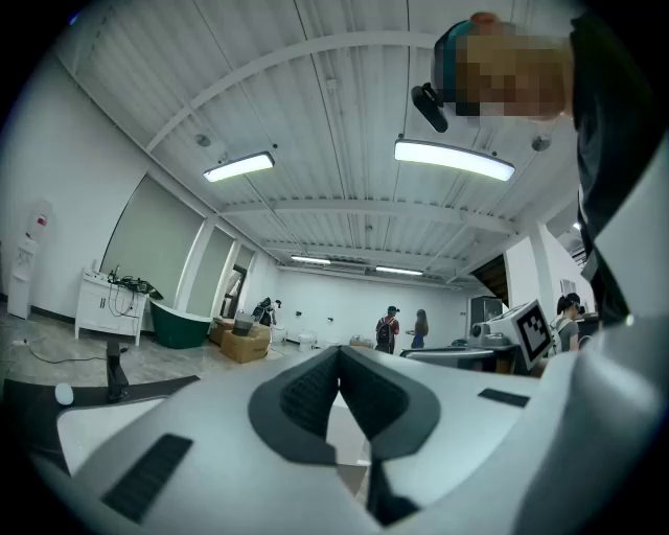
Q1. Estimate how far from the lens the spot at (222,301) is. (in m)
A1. 3.43m

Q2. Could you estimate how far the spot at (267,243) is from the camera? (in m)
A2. 4.45m

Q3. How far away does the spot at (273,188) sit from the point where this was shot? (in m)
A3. 2.31m

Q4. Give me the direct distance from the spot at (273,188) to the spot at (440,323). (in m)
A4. 5.56m

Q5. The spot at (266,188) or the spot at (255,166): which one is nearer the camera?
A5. the spot at (255,166)

